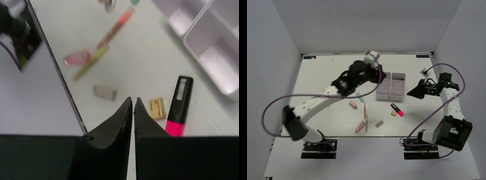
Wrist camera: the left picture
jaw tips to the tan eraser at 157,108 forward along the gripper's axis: 8.9 cm.
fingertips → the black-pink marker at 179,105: 16.8 cm.
